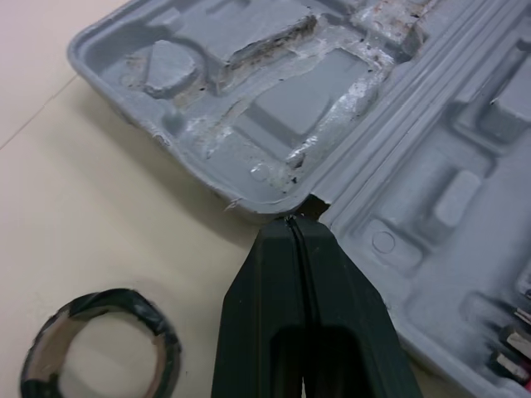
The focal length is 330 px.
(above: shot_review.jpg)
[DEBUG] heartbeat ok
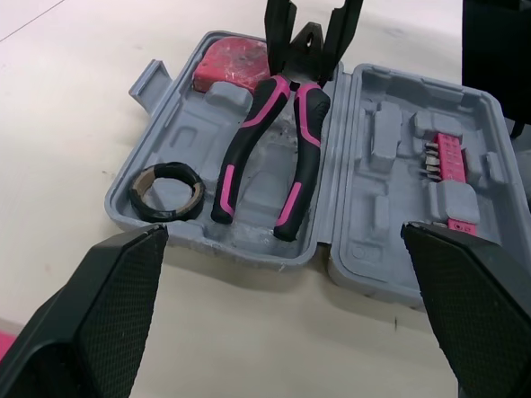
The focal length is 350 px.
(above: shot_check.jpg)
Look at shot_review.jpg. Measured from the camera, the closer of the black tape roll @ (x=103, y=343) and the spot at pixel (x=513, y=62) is the black tape roll @ (x=103, y=343).
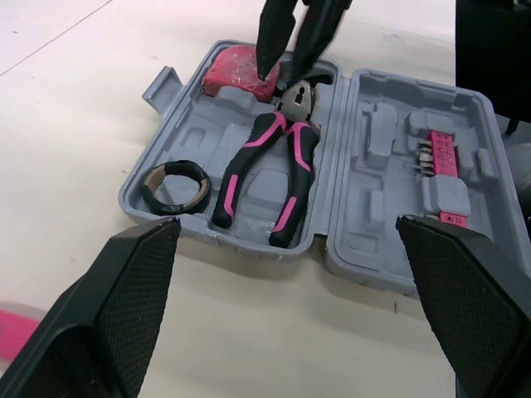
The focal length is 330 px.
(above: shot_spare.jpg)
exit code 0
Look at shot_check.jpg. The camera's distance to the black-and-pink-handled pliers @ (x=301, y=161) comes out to 203 millimeters.
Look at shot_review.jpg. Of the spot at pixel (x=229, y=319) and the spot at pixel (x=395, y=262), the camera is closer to the spot at pixel (x=229, y=319).
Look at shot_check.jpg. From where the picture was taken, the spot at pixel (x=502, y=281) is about 64 millimeters away.
